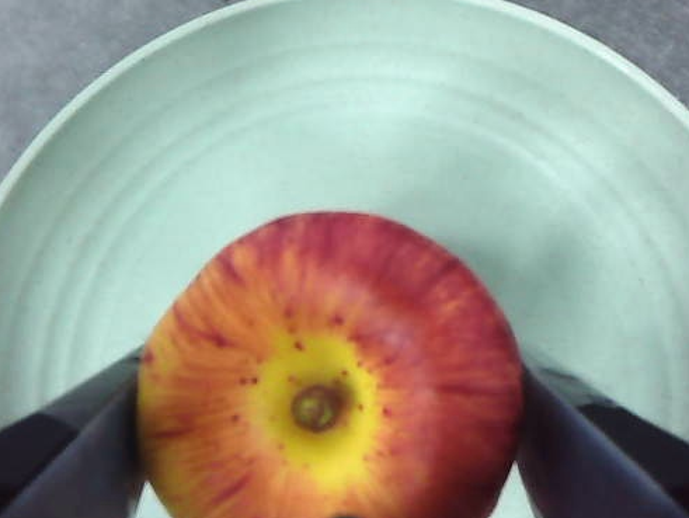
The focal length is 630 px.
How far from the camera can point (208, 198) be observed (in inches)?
7.22

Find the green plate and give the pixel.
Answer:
(338, 83)

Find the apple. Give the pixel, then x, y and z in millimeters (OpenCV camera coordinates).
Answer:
(324, 378), at (-3, 18, 95)

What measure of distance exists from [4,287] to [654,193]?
17.3 cm

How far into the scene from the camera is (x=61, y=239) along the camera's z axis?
18.2cm

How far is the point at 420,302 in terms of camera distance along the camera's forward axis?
97 millimetres

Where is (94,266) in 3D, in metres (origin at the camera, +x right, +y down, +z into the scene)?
(-0.072, 0.002, 0.182)

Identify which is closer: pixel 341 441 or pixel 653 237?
pixel 341 441

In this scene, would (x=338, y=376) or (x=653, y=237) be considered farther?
(x=653, y=237)

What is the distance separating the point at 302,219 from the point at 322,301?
1.5 centimetres

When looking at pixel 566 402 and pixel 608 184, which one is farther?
pixel 608 184

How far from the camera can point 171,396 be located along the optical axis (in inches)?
3.85

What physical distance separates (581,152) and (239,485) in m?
0.13

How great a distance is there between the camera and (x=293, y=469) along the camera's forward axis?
9.2cm

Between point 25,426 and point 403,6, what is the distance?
131mm

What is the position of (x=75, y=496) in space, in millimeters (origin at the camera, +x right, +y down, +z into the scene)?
(-39, 34, 92)

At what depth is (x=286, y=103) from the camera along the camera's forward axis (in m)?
0.19

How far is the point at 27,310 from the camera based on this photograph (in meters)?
0.18

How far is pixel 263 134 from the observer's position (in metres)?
0.19
